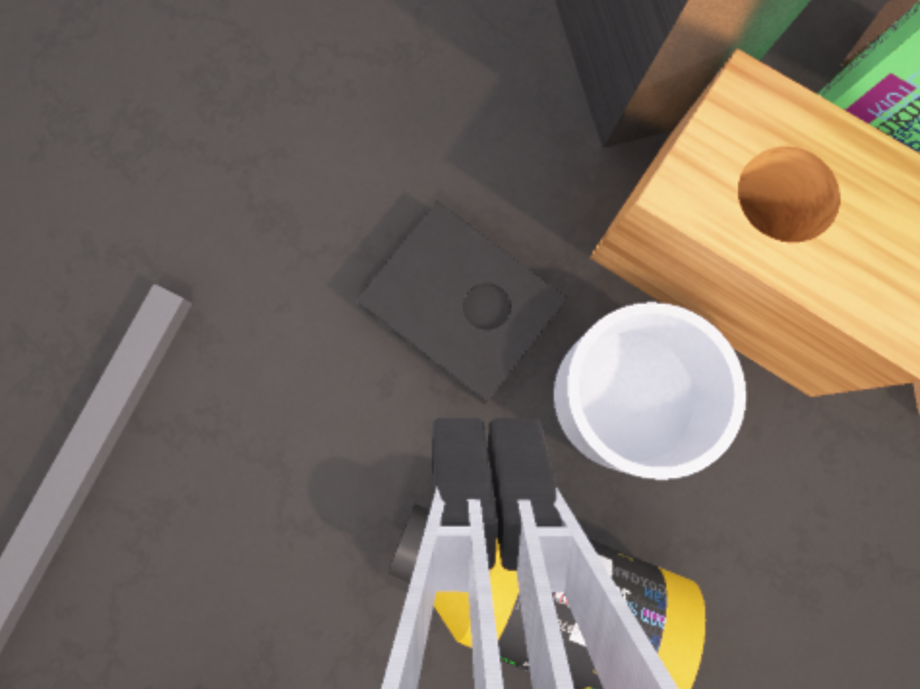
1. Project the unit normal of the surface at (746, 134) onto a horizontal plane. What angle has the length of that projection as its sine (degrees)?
0 deg
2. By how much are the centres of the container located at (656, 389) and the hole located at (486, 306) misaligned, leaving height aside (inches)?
3.0 inches
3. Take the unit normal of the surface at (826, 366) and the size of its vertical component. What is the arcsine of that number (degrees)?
0 deg
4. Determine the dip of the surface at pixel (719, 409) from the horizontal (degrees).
88 deg
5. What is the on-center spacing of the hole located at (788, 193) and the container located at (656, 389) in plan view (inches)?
3.2 inches
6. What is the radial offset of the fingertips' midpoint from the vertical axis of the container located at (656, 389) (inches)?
3.4 inches
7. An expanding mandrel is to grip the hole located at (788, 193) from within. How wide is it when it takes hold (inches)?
1.5 inches
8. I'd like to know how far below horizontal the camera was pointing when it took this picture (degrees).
81 deg
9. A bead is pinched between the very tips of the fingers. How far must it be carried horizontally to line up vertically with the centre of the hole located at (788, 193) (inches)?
6.2 inches
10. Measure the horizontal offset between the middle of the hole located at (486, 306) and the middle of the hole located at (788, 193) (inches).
4.4 inches
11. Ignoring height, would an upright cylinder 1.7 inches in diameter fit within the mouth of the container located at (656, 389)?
yes
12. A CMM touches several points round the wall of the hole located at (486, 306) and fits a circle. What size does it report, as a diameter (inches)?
0.9 inches
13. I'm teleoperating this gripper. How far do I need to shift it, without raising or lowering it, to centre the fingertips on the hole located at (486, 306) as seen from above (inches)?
2.6 inches
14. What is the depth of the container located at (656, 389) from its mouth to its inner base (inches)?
1.5 inches
